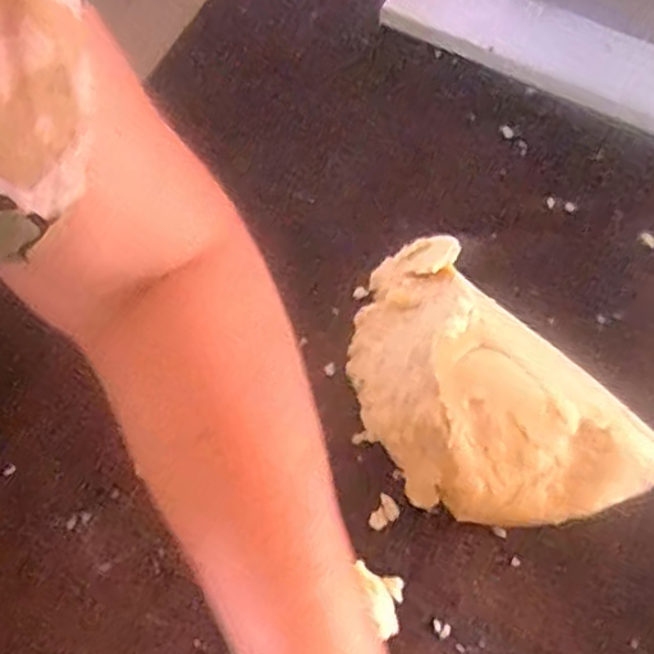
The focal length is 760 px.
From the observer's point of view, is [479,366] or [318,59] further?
[318,59]

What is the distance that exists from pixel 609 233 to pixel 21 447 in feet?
1.690

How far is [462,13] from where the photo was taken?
70.9 cm

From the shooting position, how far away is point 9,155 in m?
0.247

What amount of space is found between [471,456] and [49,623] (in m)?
0.295

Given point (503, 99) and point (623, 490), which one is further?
point (503, 99)

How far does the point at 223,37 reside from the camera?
793 millimetres

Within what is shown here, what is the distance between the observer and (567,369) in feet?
1.651

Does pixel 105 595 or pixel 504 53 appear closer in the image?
pixel 105 595

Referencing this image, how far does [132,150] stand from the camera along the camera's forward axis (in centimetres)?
30.3

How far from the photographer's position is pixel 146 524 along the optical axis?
0.494 meters

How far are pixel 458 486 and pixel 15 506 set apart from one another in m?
0.295

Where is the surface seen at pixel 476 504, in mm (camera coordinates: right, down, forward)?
(99, 118, 498)

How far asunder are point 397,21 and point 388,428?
41.2cm

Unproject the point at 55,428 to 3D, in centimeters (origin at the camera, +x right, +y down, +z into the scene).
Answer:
(-18.3, 6.8, 50.1)

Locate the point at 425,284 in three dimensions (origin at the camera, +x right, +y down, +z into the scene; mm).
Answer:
(75, -32, 579)

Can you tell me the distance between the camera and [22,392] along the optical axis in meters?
0.501

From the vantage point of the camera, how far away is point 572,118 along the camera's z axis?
2.249 feet

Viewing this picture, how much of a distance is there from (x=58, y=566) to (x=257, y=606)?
25.6 cm

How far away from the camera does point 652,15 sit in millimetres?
902
